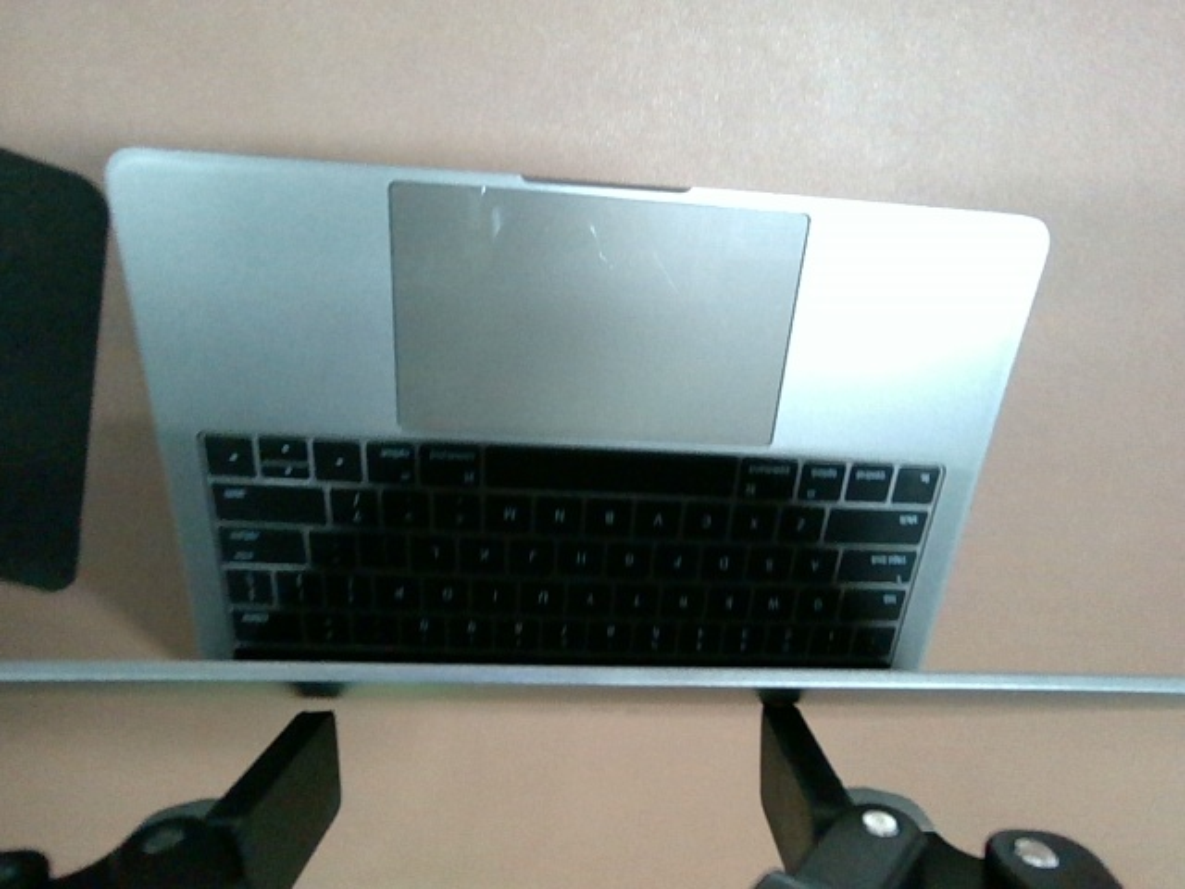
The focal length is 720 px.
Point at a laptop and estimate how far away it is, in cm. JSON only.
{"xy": [524, 425], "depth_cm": 25.7}
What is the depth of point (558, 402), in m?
0.254
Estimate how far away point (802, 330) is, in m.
0.249
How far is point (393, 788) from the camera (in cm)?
32.9
